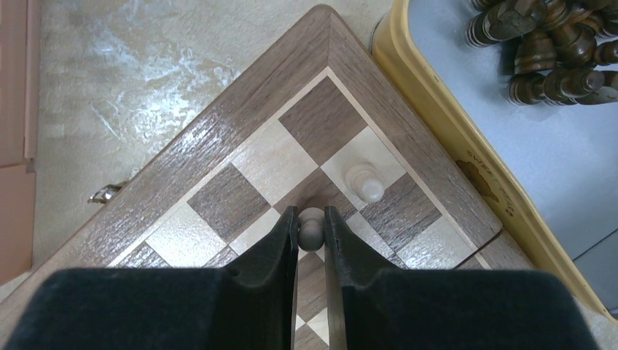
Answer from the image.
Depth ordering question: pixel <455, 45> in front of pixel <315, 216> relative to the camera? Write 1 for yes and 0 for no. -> 0
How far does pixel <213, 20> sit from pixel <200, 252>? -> 4.7 inches
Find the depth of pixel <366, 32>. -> 6.5 inches
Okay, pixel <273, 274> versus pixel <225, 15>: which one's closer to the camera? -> pixel <273, 274>
